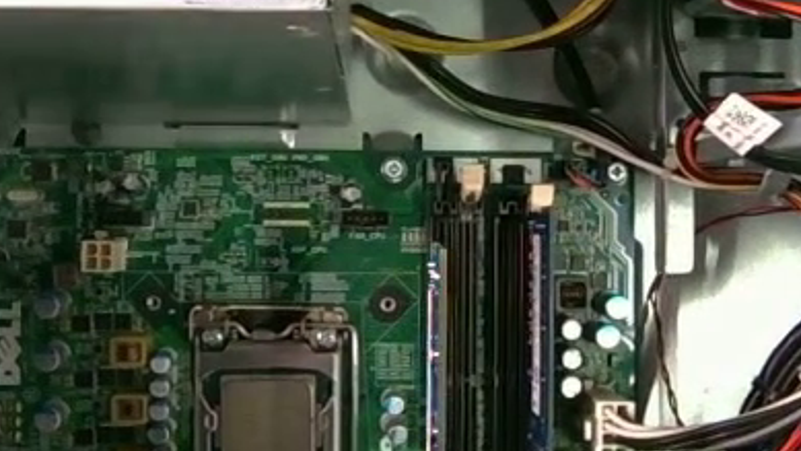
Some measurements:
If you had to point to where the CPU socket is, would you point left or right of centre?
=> left
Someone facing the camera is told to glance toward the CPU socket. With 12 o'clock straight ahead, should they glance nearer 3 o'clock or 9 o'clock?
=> 3 o'clock
